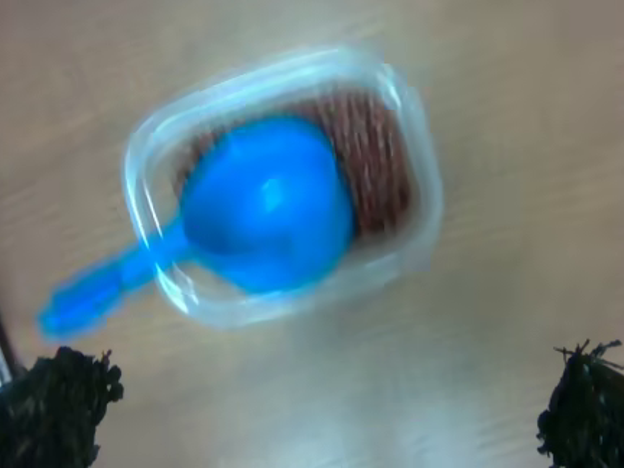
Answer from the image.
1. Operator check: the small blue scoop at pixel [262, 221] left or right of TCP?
Left.
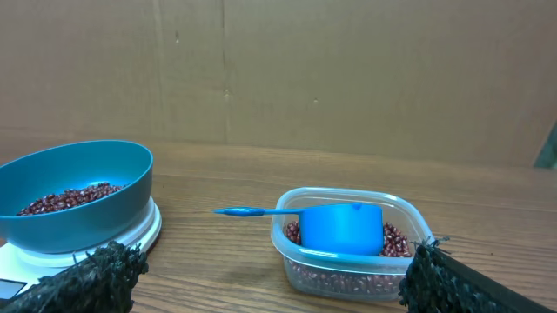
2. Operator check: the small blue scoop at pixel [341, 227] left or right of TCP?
Right.
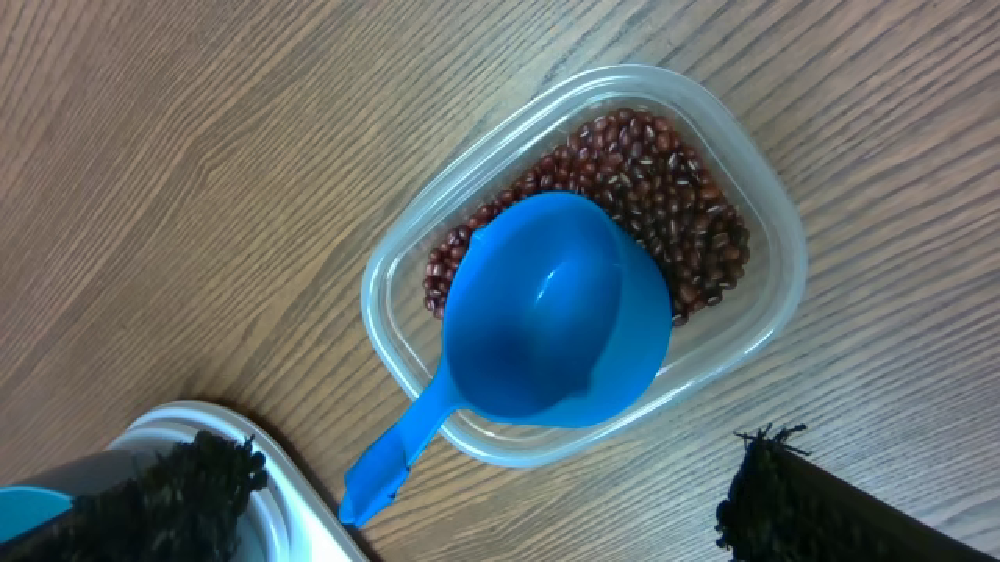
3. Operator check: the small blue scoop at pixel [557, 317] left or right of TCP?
Right.
